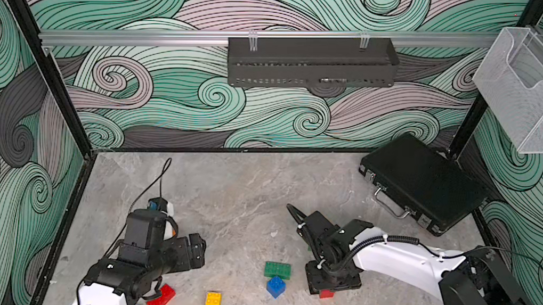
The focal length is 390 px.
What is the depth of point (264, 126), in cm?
121.8
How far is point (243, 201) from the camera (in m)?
1.11
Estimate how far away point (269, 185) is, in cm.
115.2
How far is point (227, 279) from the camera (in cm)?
95.6
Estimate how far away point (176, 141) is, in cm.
124.5
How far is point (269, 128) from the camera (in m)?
1.22
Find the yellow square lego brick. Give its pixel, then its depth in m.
(213, 301), 0.880 m
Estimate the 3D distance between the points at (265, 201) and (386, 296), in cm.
40.4
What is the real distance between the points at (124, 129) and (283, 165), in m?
0.51
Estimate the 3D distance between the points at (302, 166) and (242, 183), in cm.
19.9
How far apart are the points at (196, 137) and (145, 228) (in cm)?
66.1
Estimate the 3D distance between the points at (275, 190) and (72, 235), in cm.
56.9
